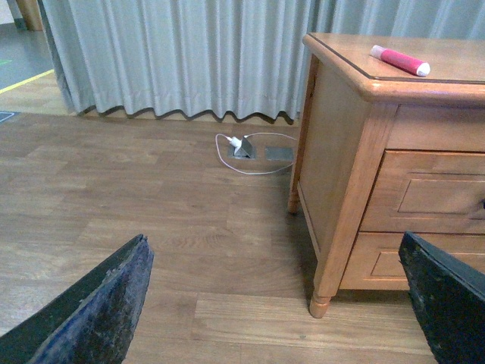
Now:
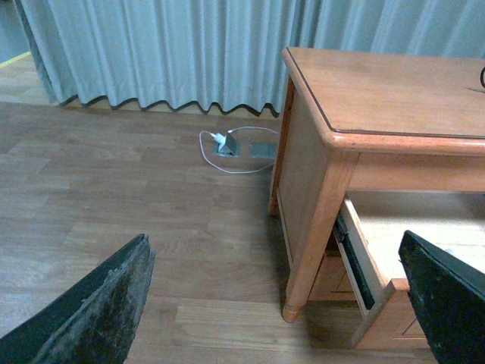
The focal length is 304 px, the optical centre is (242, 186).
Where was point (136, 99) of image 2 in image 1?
[152, 109]
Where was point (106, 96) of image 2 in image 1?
[123, 106]
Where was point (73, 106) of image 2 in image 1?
[90, 116]
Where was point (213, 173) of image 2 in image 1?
[229, 174]
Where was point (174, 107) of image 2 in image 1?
[189, 115]
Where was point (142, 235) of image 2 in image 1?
on the gripper
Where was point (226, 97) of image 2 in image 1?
[241, 105]
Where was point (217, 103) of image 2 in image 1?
[231, 112]
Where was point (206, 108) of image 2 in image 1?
[221, 116]
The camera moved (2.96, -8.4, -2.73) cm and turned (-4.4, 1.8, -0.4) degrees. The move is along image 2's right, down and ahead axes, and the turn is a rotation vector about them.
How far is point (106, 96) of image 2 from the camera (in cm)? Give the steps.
In image 1: (123, 106)
Lens distortion: small
Corrected for the turn = (123, 106) rotated by (4.4, -1.8, 0.4) degrees = (109, 78)
Shift in y = 78 - 96 = -18 px
Pixels from centre = 78 - 186 = -108 px
Depth = (focal length · move down - pixels from centre · move ahead) / shift = (304 · (-8.4) - (-108) · (-2.73)) / (-18) = (-2553.6 - 294.84) / (-18) = -2848.44 / (-18) = 158.2 cm
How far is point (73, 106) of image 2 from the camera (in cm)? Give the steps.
In image 1: (90, 116)
Lens distortion: small
Corrected for the turn = (90, 116) rotated by (4.4, -1.8, 0.4) degrees = (75, 88)
Shift in y = 88 - 106 = -18 px
Pixels from centre = 88 - 186 = -98 px
Depth = (focal length · move down - pixels from centre · move ahead) / shift = (304 · (-8.4) - (-98) · (-2.73)) / (-18) = (-2553.6 - 267.54) / (-18) = -2821.14 / (-18) = 156.7 cm
